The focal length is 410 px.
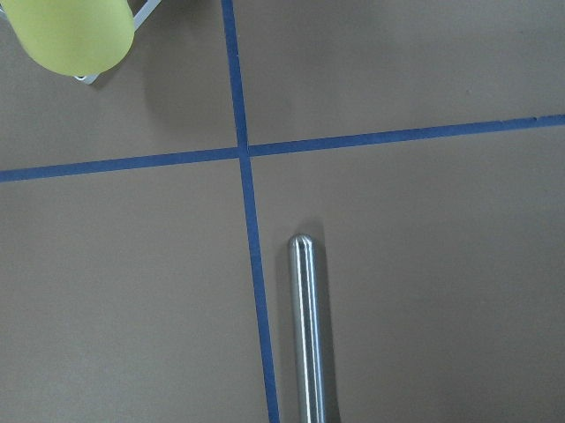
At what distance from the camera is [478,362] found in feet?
1.250

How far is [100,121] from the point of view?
36.0 centimetres

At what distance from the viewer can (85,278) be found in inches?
14.49

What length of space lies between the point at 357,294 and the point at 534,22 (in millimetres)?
291

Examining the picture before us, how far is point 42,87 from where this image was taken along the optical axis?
35.6 centimetres

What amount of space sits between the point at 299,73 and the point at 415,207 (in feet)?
0.519

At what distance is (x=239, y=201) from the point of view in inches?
14.45

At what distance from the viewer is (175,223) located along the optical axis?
367 millimetres

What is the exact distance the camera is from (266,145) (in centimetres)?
36.5

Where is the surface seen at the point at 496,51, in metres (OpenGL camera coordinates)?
(0.190, 0.145, -0.364)

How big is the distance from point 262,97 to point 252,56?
3.6 centimetres

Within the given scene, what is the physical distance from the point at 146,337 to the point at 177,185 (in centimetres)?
14.1

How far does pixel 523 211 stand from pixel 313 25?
0.253 meters

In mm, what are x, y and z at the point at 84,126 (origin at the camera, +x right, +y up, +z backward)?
(-174, 77, -360)

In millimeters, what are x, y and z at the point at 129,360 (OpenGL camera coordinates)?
(-140, -134, -374)

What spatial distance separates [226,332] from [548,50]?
0.386m

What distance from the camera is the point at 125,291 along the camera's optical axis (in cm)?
37.0

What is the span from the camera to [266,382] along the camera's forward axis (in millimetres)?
377
